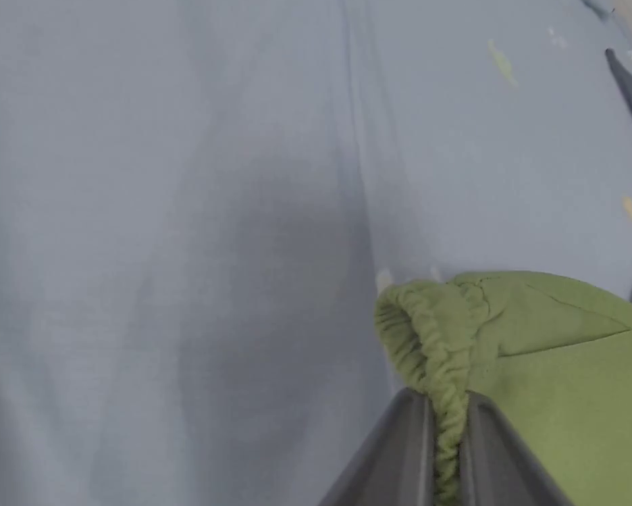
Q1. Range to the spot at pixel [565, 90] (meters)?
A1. roughly 0.280m

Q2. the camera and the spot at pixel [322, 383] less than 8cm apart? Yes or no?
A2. no

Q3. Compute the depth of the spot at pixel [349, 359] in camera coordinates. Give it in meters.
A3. roughly 0.133m

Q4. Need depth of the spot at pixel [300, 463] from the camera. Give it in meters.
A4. roughly 0.118m

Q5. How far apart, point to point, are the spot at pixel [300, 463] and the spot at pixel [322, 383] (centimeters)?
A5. roughly 2.9cm

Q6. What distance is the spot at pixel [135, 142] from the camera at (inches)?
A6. roughly 4.9in

